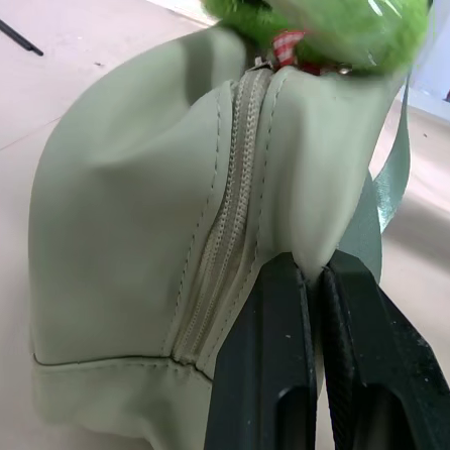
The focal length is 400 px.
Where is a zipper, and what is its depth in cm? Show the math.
Location: (225, 242)
Edges: (193, 361), (264, 65)
Size in the image = √((264 − 193)² + (361 − 65)²) = 304 px
Real size ≈ 8.0 cm
Depth = focal length × real size / size in the image = 400 × 8.0 / 304 = 10.5 cm
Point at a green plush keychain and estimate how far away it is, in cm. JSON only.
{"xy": [370, 35], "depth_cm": 9.2}
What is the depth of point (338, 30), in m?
0.092
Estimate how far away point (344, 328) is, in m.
0.066
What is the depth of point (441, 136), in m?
0.547
